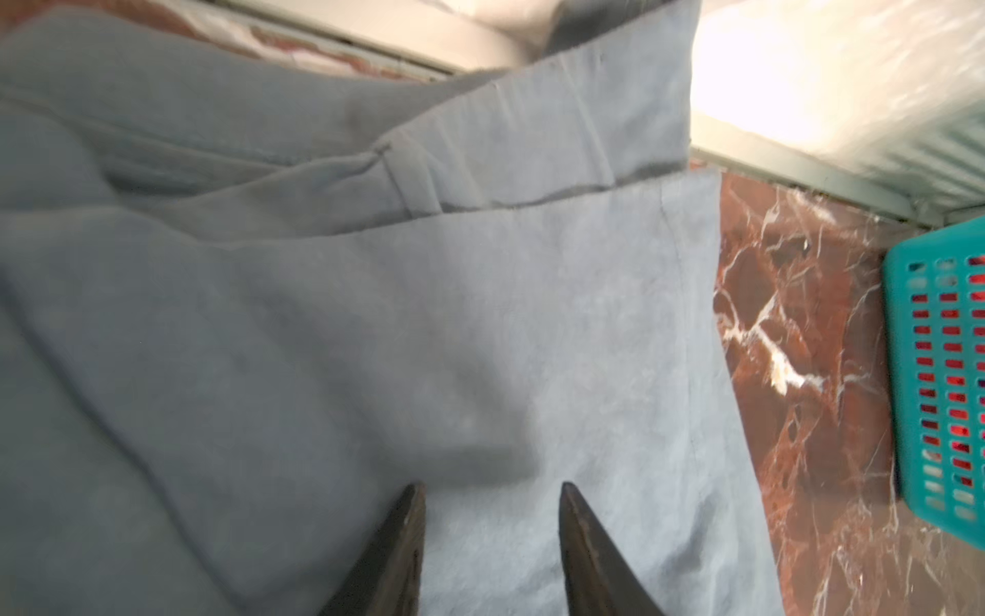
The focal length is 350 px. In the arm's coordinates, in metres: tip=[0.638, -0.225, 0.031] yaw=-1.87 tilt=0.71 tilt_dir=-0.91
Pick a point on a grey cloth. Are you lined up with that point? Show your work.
Grey cloth: pixel (336, 289)
Where the gripper would land, going straight down: (470, 490)
Offset right in the picture ≈ -0.039 m
Offset up in the picture ≈ 0.054 m
Picture right, in the arm's axes = (cos(yaw), sin(yaw)) = (cos(-1.87), sin(-1.87)) = (-0.295, -0.956)
Picture up, in the arm's axes = (-sin(yaw), cos(yaw)) = (0.956, -0.295)
Move = offset right × picture right + offset up × picture up = -0.039 × (-0.295, -0.956) + 0.054 × (0.956, -0.295) = (0.063, 0.021) m
Goal = tip + move = (0.638, -0.225) + (0.063, 0.021) = (0.701, -0.204) m
Distance to move = √(0.063² + 0.021²) = 0.066 m
Lined up (within 0.02 m)? 0.066 ≥ 0.02, so no
